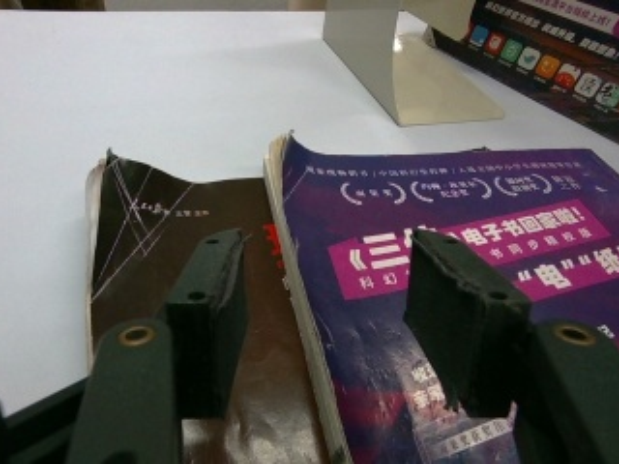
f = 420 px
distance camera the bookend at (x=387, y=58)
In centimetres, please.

Approximately 25.7 cm.

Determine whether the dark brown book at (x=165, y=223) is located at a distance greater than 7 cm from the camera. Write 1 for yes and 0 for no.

1

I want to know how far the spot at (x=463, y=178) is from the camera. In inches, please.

Approximately 8.0 in.

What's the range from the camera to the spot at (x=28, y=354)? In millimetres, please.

Approximately 132 mm.

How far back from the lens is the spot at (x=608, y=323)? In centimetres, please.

Approximately 15.5 cm.

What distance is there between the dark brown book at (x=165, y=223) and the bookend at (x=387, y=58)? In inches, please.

Approximately 6.8 in.

